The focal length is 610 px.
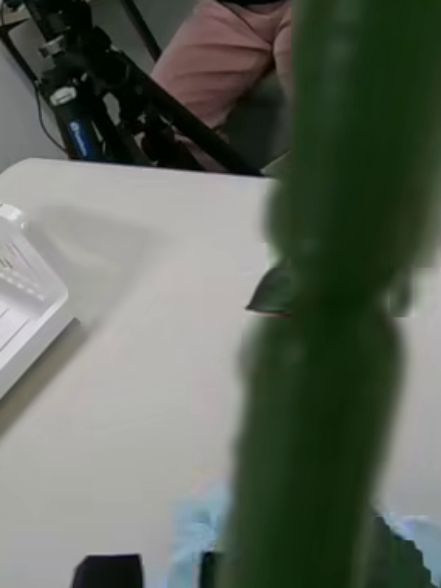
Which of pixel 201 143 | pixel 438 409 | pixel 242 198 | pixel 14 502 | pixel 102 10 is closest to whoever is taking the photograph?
pixel 438 409

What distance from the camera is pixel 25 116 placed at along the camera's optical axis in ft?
7.292

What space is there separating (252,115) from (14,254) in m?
0.930

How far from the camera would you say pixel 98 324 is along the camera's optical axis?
1.839 ft

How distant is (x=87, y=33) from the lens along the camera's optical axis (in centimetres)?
81.4

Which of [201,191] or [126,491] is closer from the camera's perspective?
[126,491]

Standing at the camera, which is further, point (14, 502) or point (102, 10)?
point (102, 10)

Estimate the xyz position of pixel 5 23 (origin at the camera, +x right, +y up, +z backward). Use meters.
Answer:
(-0.733, 0.925, -1.976)

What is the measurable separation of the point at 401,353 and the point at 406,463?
75 millimetres

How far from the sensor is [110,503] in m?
0.421

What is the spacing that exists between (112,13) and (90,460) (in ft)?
5.159

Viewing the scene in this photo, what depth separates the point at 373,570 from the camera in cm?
24.4

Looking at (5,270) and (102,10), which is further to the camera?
(102,10)

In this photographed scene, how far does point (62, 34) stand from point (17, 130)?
5.090 ft

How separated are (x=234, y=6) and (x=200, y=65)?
0.483ft

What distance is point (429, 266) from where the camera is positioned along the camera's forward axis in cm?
43.7

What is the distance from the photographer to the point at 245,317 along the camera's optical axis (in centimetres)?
48.4

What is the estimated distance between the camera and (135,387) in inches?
19.12

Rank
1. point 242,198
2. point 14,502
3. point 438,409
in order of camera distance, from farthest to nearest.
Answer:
point 242,198 → point 14,502 → point 438,409

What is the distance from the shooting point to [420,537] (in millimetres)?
266

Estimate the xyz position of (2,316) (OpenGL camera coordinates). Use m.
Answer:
(-0.232, -0.024, -0.628)

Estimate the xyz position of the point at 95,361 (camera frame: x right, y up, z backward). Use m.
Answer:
(-0.110, -0.059, -0.529)
